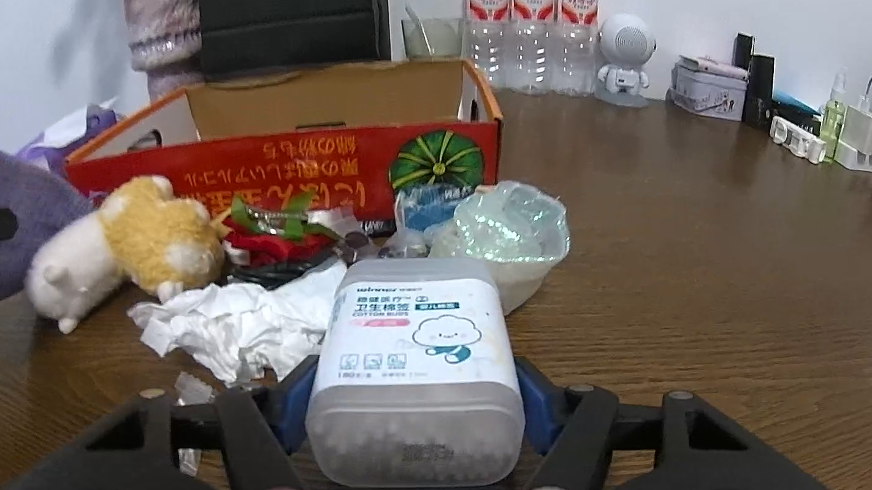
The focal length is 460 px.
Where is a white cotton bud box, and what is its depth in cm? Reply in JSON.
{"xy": [414, 398], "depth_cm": 9.9}
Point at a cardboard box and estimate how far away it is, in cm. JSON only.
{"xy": [352, 135], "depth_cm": 26.4}
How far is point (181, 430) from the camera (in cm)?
8.0
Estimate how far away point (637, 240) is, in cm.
27.8
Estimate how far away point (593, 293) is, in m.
0.236
